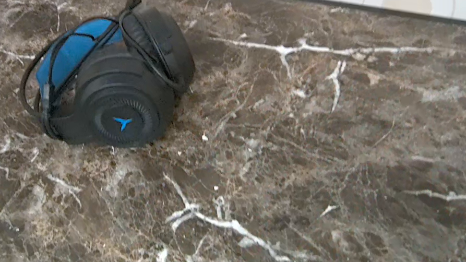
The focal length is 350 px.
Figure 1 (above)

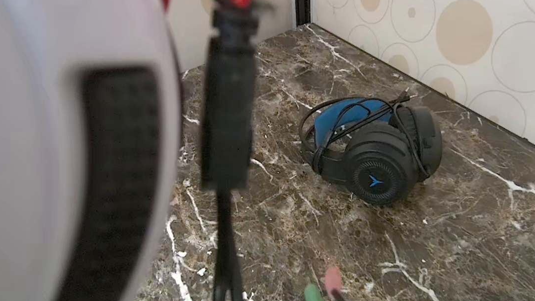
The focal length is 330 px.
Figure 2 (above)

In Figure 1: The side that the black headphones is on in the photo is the left.
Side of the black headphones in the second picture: right.
